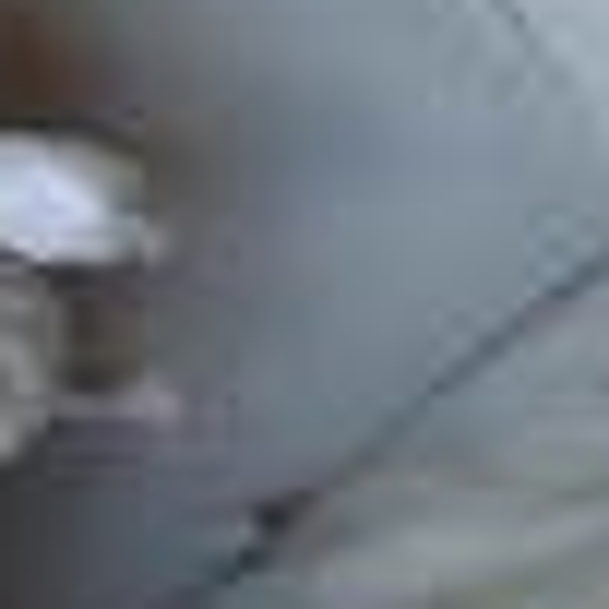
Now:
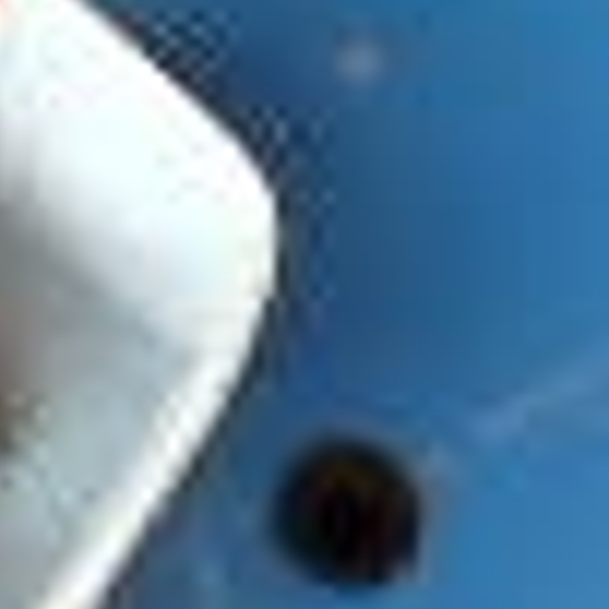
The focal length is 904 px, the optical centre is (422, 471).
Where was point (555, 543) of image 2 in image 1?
out of view
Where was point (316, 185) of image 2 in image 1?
out of view
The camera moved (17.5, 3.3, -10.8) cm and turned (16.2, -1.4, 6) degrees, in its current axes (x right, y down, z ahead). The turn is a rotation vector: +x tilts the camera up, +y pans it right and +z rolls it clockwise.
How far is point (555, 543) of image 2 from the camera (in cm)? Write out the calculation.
Match in image 1: out of view, so can't triangulate
Depth by eye: about 47.0 cm
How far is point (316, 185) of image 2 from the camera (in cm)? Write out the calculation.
Match in image 1: out of view, so can't triangulate
Depth by eye: about 46.6 cm
